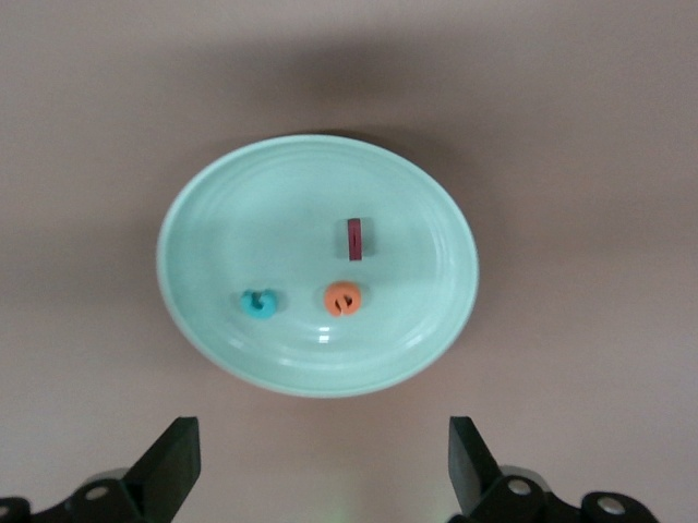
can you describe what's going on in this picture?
a pale teal plate sits on a plain pinkish-beige surface with three small objects on it: a dark red one, an orange one and a blue one. two black gripper fingers poke in from the bottom corners.
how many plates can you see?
there's just one plate.
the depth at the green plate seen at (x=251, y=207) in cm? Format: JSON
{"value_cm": 25.7}
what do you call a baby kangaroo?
a joey
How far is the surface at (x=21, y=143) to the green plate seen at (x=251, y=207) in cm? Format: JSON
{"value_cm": 13.4}
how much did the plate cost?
can't tell from the photo
